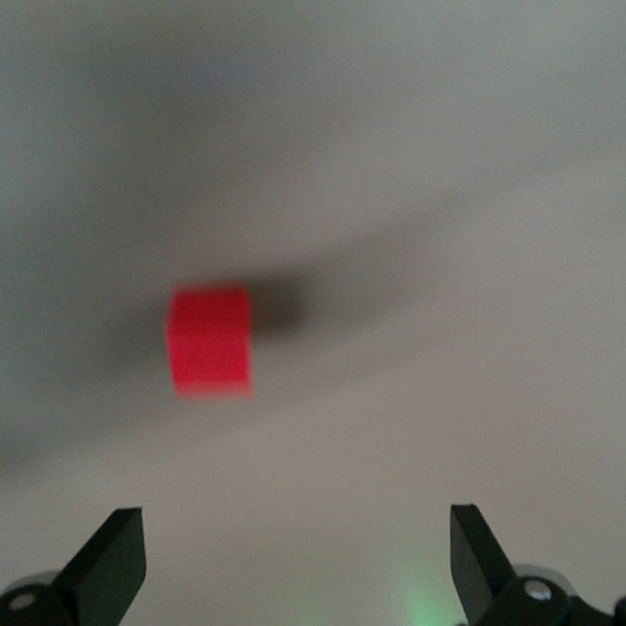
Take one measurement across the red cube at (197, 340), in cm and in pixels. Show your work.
Physical size ≈ 3.7 cm
Edge pixels: (165, 340), (251, 340)
Size in pixels = 251 − 165 = 86 px
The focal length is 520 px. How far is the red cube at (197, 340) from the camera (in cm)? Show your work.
Depth = focal length × physical size ÷ size in pixels = 520 × 3.7 ÷ 86 = 22.4 cm
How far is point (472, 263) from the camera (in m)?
0.246
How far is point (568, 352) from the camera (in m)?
0.286
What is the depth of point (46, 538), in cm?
33.1
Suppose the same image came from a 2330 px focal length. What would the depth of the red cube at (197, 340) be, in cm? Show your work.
Depth = focal length × physical size ÷ size in pixels = 2330 × 3.7 ÷ 86 = 100.2 cm
